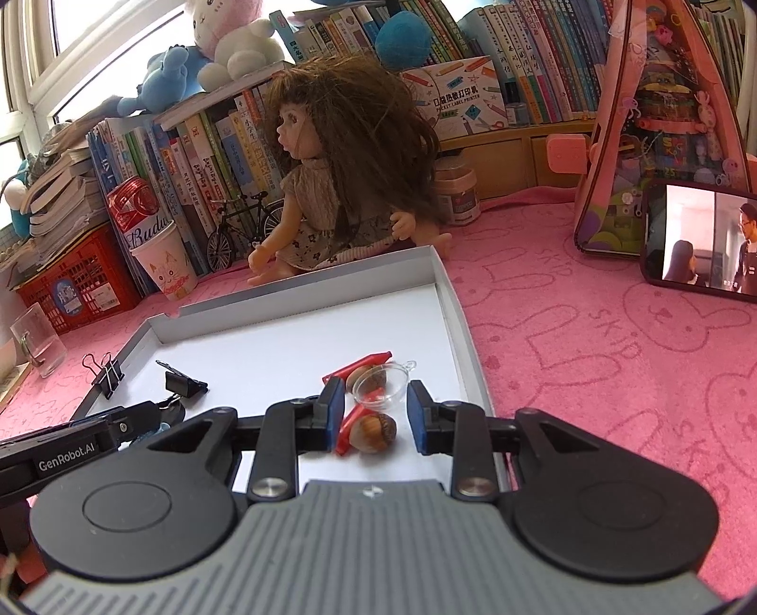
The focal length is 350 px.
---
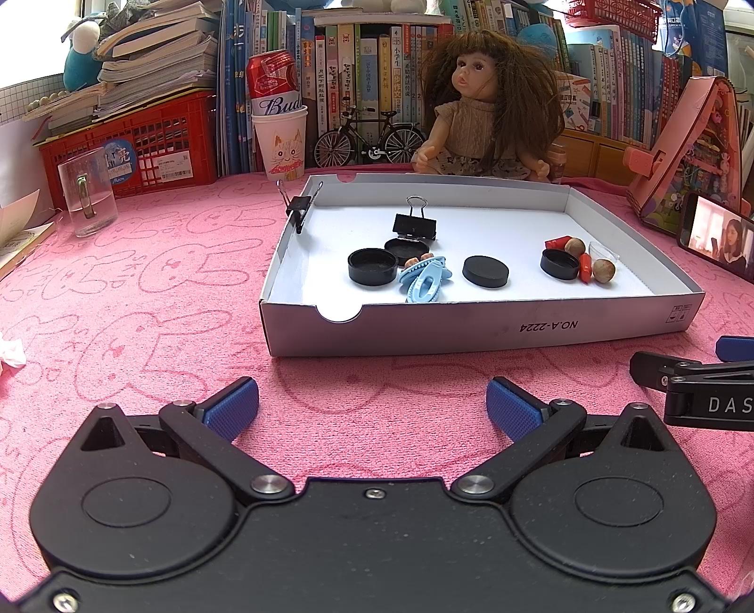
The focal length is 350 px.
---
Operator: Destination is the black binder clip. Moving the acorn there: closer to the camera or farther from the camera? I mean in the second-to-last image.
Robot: farther
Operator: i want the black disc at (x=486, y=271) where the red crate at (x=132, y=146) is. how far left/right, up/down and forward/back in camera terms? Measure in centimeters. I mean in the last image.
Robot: 46.6 cm left, then 22.4 cm up, then 19.1 cm forward
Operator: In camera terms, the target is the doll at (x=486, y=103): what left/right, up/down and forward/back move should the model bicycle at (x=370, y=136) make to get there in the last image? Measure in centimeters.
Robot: 14.9 cm right, then 0.3 cm up, then 11.2 cm back
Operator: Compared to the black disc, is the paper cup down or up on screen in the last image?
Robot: up
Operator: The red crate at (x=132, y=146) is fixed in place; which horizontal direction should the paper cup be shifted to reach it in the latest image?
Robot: left
